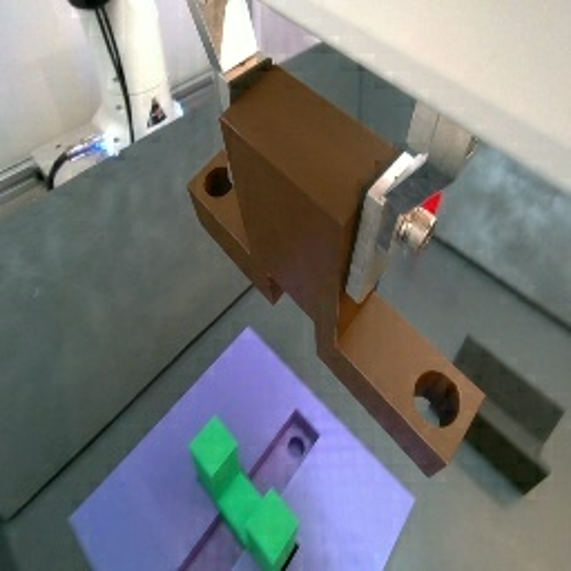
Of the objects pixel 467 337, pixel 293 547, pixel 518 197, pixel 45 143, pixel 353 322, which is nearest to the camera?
pixel 353 322

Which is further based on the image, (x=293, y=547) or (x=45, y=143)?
(x=45, y=143)

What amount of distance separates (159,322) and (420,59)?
434 millimetres

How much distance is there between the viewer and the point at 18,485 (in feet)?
1.197

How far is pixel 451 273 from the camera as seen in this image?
568 mm

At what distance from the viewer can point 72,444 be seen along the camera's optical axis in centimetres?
39.3

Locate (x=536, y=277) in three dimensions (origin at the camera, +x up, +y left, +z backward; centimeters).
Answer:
(1.2, -39.6, -53.1)

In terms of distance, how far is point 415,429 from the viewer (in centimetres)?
16.1

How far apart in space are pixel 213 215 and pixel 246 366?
0.209m

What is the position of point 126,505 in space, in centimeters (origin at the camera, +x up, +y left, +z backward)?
(-15.2, 14.3, -32.4)

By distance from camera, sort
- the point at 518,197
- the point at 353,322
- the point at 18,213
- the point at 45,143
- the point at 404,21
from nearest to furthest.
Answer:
the point at 404,21, the point at 353,322, the point at 18,213, the point at 518,197, the point at 45,143

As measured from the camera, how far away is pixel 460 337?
502 millimetres

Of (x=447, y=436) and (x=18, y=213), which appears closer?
(x=447, y=436)

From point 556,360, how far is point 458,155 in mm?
532

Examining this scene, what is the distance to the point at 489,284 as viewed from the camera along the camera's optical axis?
0.557 metres

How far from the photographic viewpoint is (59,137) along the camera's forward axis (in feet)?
2.365

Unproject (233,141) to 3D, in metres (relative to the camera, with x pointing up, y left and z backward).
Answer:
(0.045, 0.019, -0.144)

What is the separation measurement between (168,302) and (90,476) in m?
0.174

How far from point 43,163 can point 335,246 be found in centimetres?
74.4

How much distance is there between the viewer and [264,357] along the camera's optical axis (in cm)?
41.1

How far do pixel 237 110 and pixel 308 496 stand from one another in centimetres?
28.2

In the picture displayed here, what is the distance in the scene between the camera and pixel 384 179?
111 millimetres

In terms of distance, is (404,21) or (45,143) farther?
(45,143)
